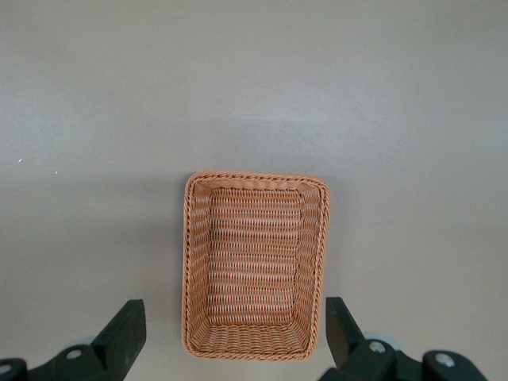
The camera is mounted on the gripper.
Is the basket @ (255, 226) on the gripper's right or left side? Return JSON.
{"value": "right"}
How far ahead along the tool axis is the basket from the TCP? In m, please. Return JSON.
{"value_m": 0.411}
